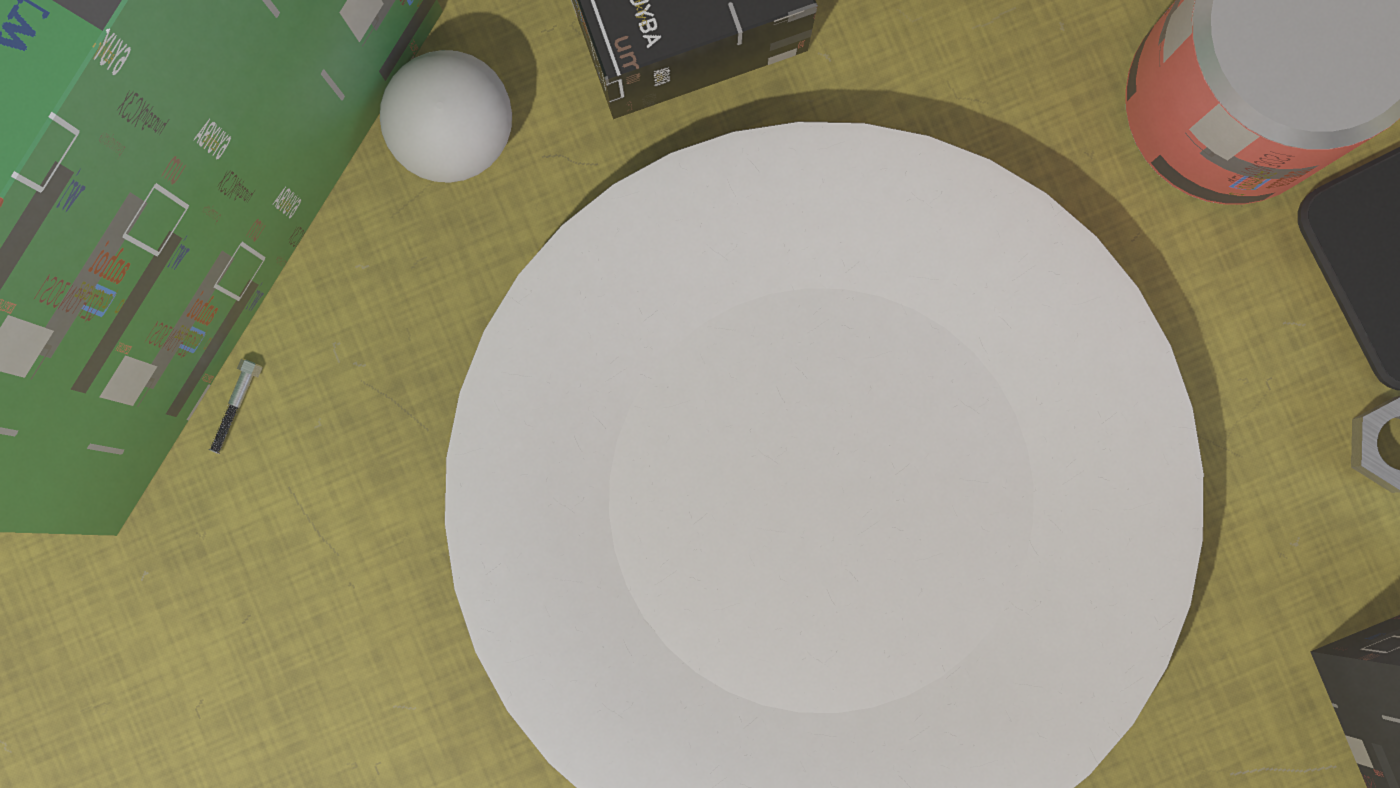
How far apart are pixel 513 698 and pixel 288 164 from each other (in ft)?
0.56

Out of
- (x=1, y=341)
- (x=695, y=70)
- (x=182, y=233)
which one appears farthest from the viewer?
(x=695, y=70)

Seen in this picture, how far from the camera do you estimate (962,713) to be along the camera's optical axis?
0.81 meters

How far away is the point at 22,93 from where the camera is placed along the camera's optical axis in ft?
1.76

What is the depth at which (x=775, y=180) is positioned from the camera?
813 millimetres

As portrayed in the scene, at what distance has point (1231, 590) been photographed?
0.82 metres

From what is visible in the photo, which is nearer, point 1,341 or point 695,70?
point 1,341

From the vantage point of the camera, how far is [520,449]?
81.0cm

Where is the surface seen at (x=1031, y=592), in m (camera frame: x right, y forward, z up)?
(0.101, 0.817, -0.061)

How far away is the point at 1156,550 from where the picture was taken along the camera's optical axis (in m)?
0.80

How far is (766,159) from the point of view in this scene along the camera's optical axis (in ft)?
2.66

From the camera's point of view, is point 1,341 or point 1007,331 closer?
point 1,341

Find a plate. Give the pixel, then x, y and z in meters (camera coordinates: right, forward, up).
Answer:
(824, 477), at (0.038, 0.821, -0.026)

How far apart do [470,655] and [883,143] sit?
0.20 meters

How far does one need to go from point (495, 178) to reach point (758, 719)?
0.18 meters

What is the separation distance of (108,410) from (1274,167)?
0.33 meters

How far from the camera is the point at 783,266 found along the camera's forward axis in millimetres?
822

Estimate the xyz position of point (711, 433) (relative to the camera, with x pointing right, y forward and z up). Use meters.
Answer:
(0.004, 0.821, -0.012)
